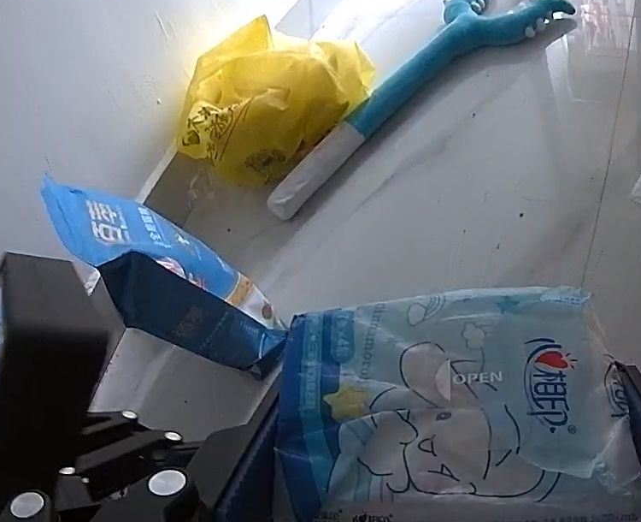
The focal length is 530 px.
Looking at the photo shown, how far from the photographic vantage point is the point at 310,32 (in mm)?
1126

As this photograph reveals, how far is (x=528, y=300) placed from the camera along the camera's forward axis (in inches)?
4.17

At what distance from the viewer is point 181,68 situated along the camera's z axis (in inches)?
35.21

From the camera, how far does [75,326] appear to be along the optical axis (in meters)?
0.119

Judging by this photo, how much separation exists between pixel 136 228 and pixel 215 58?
0.390 metres

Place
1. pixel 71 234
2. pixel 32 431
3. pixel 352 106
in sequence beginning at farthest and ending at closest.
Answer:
pixel 352 106 > pixel 71 234 > pixel 32 431

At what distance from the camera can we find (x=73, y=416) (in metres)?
0.121

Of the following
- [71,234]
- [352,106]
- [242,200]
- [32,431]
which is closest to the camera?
[32,431]

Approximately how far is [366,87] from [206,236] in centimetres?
37.1

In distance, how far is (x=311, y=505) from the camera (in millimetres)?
92

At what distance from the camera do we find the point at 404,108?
2.805ft

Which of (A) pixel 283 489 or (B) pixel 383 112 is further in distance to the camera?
(B) pixel 383 112

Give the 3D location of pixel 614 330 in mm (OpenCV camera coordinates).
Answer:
(317, 81, 506)

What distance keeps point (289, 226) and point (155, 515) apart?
76.0cm

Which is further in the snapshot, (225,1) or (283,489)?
(225,1)

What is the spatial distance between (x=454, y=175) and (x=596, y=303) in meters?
0.286

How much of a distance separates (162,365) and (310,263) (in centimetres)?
29.2

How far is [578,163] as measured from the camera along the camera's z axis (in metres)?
0.639

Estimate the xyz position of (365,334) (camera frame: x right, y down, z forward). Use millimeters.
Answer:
(9, 15, 111)

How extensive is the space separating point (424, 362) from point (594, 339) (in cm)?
3.7

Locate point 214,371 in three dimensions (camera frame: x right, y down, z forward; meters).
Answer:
(-0.158, 0.158, 0.744)

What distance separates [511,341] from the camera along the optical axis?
101 millimetres
